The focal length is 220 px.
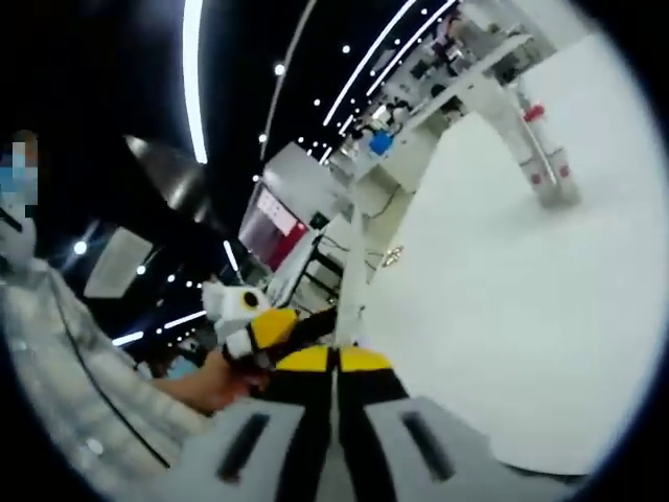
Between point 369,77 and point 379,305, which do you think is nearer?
point 379,305

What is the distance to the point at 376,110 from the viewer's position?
497.1 centimetres

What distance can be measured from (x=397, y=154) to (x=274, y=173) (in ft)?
9.712

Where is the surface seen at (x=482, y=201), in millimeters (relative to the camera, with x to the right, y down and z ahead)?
(292, -95, 357)

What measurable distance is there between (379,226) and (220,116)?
2.955m

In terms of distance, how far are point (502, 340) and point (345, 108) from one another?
21.170ft

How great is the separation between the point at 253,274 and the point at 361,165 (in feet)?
11.942

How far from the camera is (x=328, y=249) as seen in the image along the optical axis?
2118 mm

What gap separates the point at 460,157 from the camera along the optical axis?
22.71 inches

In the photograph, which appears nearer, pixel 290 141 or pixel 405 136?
pixel 405 136

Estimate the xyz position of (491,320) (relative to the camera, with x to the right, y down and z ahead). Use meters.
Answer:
(0.186, 0.085, 0.202)

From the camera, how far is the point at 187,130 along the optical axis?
169.4cm

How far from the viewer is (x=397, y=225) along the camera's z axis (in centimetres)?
277.5

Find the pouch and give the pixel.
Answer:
(540, 154)

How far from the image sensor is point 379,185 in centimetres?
379.5

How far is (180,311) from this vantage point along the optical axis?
464.7 centimetres

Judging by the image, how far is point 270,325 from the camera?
0.500 feet

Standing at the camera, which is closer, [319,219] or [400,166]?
[400,166]
